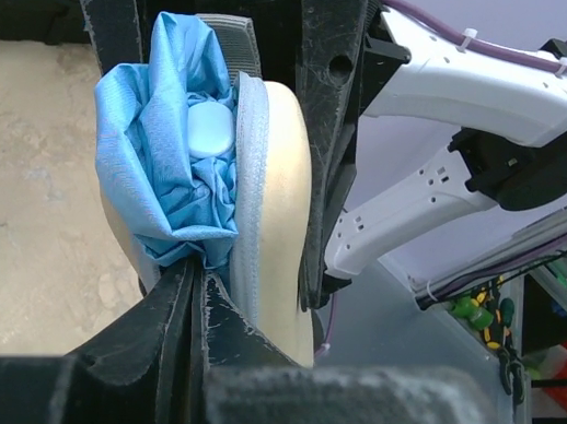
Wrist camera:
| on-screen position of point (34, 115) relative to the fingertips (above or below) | above |
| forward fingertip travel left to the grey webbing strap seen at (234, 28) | 75 millimeters |
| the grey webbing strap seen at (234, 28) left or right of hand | right |
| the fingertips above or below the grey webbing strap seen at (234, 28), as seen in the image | below |
